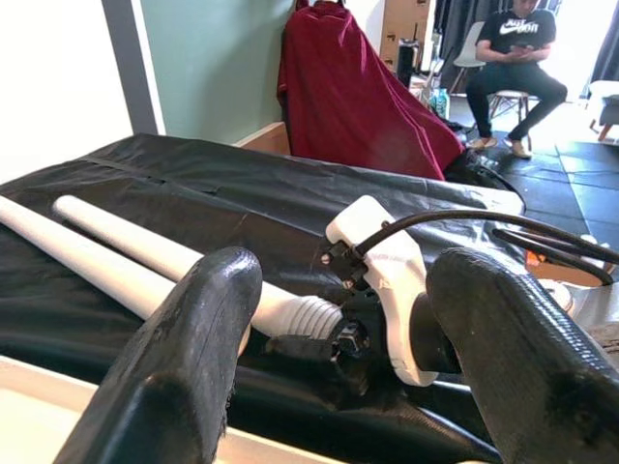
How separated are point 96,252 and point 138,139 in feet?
1.623

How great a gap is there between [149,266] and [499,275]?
0.375 meters

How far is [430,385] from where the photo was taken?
0.246 metres

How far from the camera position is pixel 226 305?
0.077 metres

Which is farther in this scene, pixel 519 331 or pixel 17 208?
pixel 17 208

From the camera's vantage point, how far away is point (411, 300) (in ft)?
0.768

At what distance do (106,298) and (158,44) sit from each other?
81.4cm

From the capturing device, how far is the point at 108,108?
33.44 inches

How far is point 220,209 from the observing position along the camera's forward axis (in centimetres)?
52.6

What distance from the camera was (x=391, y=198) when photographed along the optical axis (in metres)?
0.603

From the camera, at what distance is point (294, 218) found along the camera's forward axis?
1.712 feet

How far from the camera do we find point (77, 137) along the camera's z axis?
792 mm

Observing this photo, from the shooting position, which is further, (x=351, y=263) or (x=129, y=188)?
(x=129, y=188)

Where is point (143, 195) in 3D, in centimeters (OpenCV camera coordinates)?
(-24.4, -5.2, 56.9)

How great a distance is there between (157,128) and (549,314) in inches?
41.01

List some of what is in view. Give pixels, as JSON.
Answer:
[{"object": "person", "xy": [513, 58]}, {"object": "red cloth", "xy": [359, 91]}]

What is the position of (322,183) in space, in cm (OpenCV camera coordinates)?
(1.9, -7.8, 62.8)

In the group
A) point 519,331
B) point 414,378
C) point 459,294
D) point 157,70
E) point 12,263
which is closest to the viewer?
point 519,331
